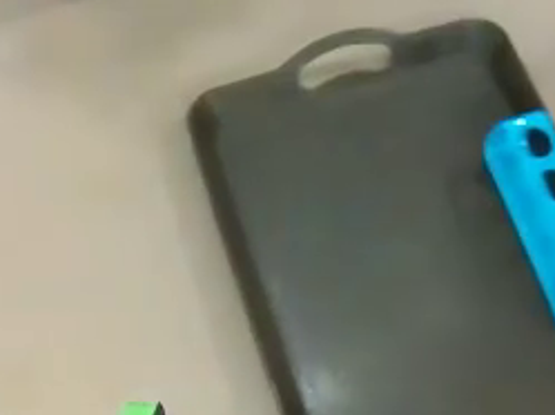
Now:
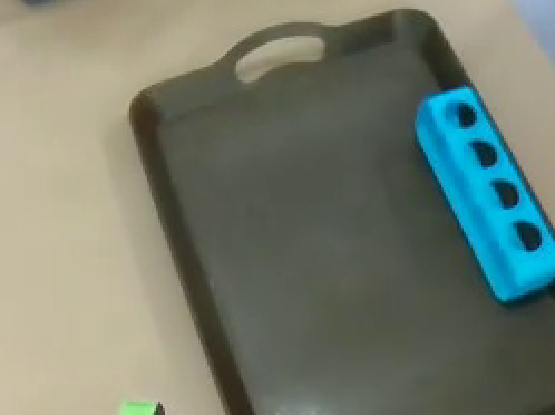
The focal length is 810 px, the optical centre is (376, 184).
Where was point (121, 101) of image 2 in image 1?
[177, 104]
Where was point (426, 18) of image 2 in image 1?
[497, 31]
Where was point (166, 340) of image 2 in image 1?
[225, 363]
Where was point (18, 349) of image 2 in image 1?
[68, 367]
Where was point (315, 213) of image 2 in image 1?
[381, 234]
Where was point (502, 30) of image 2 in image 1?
out of view
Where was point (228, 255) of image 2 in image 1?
[291, 276]
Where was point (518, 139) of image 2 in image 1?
out of view
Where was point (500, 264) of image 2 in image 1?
out of view
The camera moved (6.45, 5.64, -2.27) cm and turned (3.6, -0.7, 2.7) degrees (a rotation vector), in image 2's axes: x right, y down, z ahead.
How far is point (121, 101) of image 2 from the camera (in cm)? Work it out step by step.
In image 1: (177, 104)
Lens distortion: too large to triangulate
Estimated depth ≈ 70.4 cm
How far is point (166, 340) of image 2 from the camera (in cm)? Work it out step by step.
In image 1: (225, 363)
Lens distortion: too large to triangulate
Estimated depth ≈ 60.5 cm
